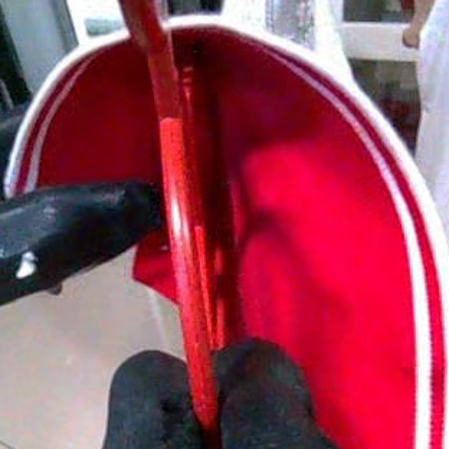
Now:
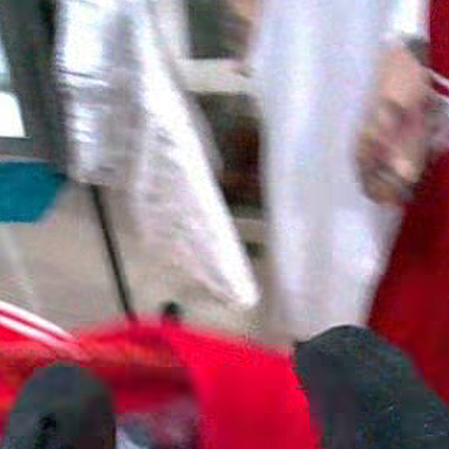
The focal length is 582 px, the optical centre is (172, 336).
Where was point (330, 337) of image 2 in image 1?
on the gripper
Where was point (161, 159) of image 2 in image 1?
hidden
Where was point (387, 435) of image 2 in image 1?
on the gripper
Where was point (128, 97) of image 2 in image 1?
hidden
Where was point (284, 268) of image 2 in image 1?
hidden
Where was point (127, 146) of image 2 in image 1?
hidden
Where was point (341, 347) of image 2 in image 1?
on the gripper
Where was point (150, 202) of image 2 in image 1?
hidden
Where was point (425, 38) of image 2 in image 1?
out of view
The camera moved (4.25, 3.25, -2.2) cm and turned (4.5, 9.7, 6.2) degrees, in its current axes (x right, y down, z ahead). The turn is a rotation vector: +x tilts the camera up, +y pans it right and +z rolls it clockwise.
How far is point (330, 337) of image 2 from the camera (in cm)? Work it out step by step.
Match in image 1: it moves with the camera, so can't triangulate
Estimated depth ≈ 9.6 cm
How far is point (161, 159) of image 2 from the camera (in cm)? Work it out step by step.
Match in image 1: hidden, so can't triangulate
Estimated depth ≈ 73.9 cm
